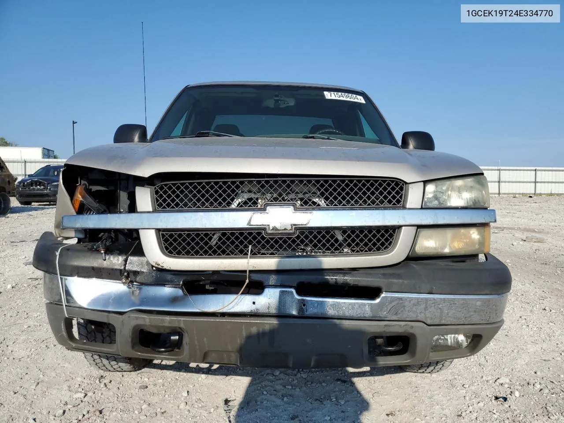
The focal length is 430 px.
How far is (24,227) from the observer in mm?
9750

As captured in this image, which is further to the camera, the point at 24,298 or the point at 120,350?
the point at 24,298

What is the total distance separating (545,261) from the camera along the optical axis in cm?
639

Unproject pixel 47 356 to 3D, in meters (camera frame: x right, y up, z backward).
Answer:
(-1.62, -1.00, -3.00)

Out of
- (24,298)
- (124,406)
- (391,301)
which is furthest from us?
(24,298)

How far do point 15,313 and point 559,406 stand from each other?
4.20 meters

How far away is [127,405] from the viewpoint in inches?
93.3

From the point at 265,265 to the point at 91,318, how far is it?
0.83 meters

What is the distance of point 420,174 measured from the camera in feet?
6.70

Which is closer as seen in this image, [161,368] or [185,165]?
[185,165]

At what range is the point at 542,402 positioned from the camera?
2.40m

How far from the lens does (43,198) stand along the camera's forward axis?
16.4 meters

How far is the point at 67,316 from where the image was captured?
2.03 meters

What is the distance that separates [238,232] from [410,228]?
0.79 m

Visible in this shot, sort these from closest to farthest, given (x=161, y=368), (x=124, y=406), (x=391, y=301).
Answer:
(x=391, y=301)
(x=124, y=406)
(x=161, y=368)

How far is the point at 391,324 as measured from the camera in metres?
1.90

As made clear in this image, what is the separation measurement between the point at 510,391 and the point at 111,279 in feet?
7.55

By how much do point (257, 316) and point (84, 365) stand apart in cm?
164

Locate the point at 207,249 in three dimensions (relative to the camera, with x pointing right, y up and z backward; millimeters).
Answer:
(-337, -173, -1972)

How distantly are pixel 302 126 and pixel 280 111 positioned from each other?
234mm

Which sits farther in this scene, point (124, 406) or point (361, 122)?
point (361, 122)

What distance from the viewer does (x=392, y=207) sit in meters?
2.02

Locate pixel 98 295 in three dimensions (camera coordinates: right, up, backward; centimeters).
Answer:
(-83, -38, -196)
